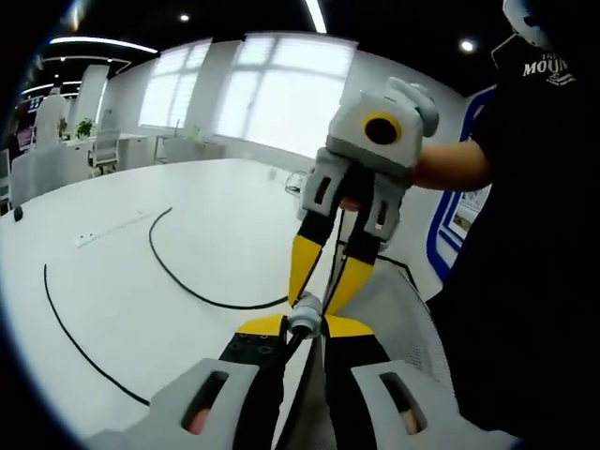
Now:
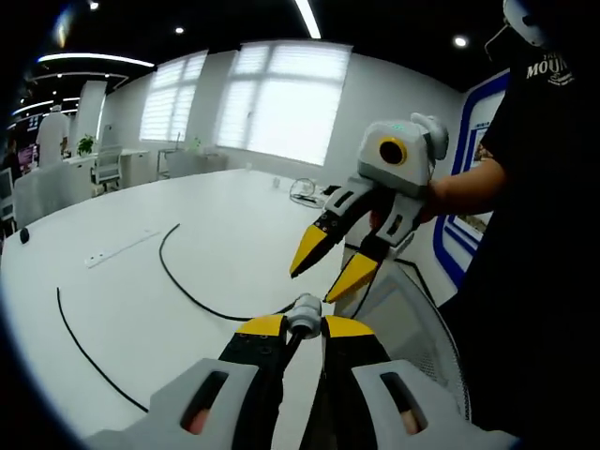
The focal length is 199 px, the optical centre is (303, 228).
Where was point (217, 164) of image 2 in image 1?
[215, 152]
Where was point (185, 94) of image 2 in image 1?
[186, 81]
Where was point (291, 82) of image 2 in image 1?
[294, 75]
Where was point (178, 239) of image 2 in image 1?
[170, 223]
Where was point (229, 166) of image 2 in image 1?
[226, 155]
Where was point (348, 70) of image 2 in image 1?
[352, 66]
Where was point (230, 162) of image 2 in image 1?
[227, 151]
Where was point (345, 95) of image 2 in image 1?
[347, 91]
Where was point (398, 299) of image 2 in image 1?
[392, 294]
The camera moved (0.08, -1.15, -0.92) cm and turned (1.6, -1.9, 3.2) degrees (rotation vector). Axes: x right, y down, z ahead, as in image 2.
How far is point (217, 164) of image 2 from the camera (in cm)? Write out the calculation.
Match in image 1: (215, 152)
Lens distortion: too large to triangulate
Estimated depth ≈ 269.3 cm
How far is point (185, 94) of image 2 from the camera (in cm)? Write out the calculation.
Match in image 1: (186, 81)
Lens distortion: too large to triangulate
Estimated depth ≈ 262.2 cm
